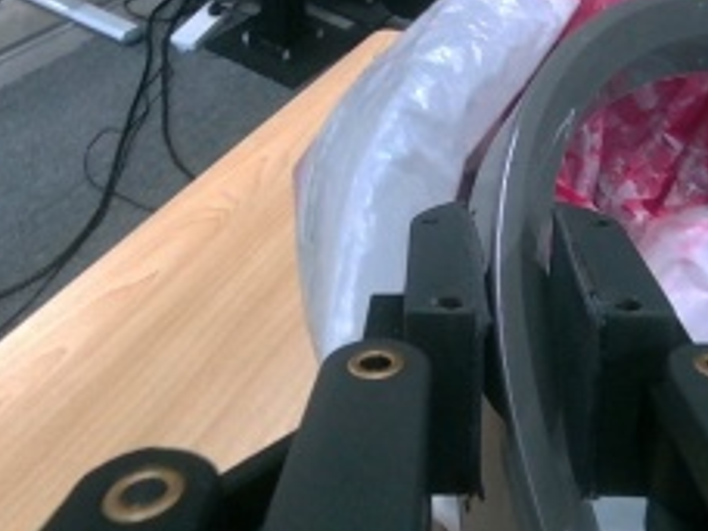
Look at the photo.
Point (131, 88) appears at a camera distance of 5.6 ft.
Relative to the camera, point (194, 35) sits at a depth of 6.0 ft.
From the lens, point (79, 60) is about 5.9 ft away.
